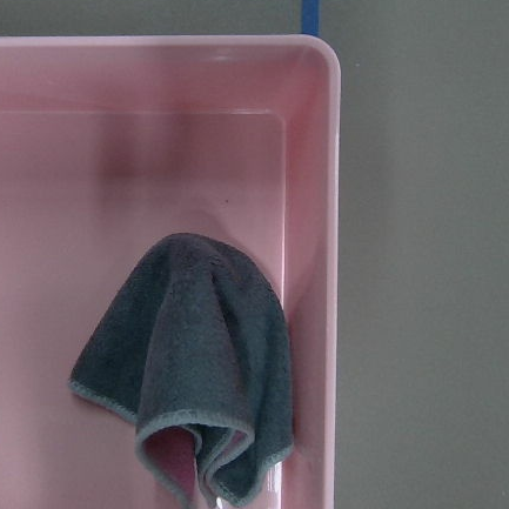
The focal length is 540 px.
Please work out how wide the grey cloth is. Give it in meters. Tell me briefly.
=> The physical width of the grey cloth comes out to 0.126 m.
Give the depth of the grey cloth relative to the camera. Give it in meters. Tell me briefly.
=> The grey cloth is at a depth of 0.252 m.
